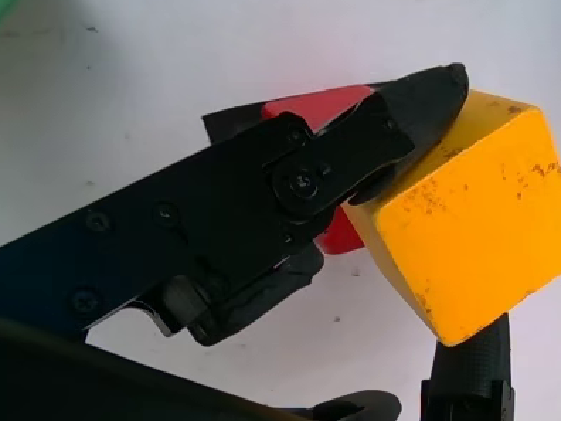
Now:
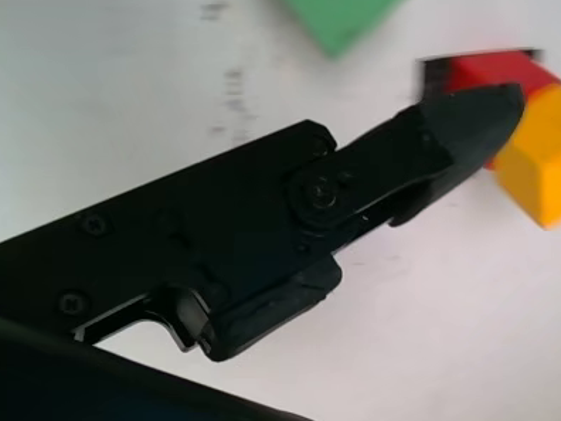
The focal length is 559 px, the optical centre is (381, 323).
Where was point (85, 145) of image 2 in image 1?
out of view
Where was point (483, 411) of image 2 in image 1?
out of view
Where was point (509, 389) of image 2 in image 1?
out of view
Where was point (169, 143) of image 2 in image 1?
out of view
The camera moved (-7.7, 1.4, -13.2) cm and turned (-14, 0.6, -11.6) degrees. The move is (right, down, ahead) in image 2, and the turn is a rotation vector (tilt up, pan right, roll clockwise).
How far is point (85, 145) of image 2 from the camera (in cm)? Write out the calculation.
Match in image 1: out of view, so can't triangulate
Depth by eye ≈ 27.7 cm
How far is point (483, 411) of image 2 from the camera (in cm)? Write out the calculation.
Match in image 1: out of view, so can't triangulate
Depth by eye ≈ 69.9 cm
